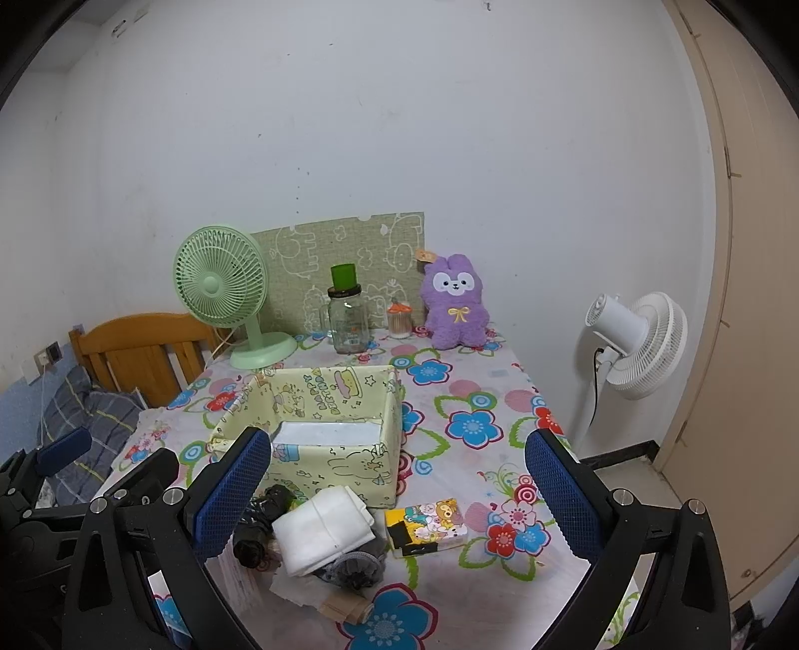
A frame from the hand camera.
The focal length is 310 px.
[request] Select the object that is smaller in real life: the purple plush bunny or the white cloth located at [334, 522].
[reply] the white cloth
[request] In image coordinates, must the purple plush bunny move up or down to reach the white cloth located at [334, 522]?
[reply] down
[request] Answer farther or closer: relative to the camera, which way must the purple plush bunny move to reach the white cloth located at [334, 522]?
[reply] closer
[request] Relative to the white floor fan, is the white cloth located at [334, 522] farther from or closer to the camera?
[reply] closer
